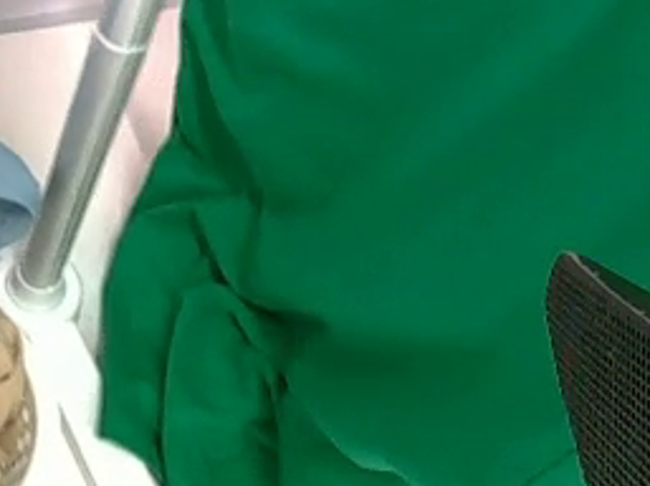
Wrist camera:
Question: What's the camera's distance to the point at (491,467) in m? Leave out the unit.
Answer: 0.383

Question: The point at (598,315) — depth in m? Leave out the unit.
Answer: 0.131

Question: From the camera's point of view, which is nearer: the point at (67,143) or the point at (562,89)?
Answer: point at (562,89)

